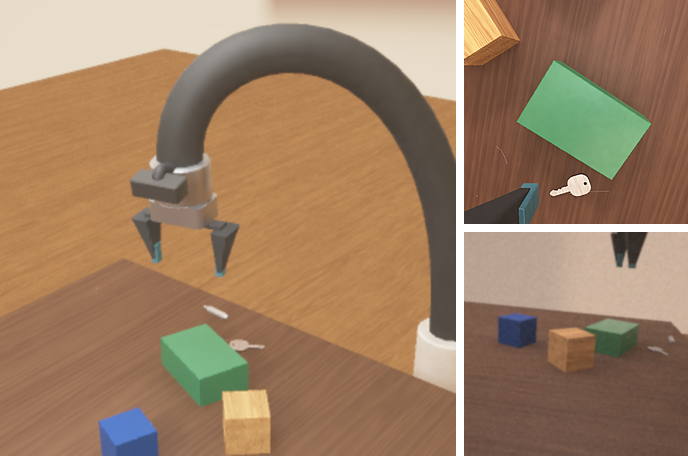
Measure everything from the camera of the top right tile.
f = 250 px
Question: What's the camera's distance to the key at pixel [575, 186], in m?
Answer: 0.301 m

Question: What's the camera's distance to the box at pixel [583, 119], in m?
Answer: 0.243 m

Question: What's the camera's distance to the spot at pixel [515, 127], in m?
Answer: 0.299 m

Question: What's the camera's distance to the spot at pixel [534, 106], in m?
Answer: 0.246 m

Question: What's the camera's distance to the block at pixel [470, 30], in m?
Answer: 0.231 m

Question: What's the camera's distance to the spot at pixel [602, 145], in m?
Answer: 0.246 m

